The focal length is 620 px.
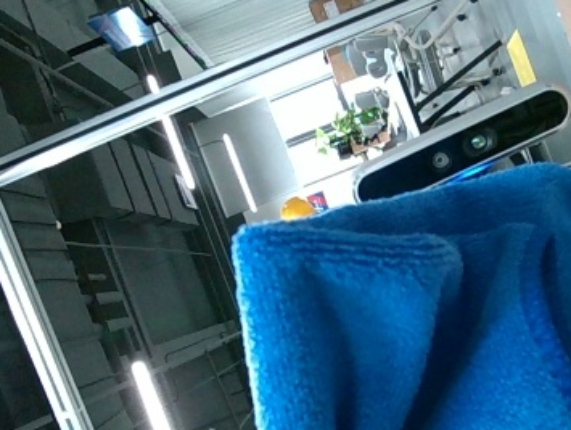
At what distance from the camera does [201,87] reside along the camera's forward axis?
4.069ft

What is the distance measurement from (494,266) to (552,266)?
0.015 m

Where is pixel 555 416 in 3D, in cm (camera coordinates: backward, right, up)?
(-13.1, 6.1, -4.6)

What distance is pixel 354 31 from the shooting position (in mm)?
1193

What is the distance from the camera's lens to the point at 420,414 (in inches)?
5.50

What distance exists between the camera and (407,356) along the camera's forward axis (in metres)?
0.123

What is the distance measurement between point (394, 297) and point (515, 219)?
4.5 cm

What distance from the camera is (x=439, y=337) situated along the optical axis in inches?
5.52

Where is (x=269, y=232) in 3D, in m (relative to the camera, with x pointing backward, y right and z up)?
(-0.122, -0.003, -0.004)

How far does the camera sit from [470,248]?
0.473ft

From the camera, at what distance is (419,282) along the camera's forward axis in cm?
12.4

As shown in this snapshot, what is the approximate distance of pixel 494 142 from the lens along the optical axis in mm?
291

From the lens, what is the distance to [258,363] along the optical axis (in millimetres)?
119

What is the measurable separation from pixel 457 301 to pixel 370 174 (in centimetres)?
16.8

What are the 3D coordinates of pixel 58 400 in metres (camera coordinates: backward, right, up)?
(-1.226, -0.431, -0.356)
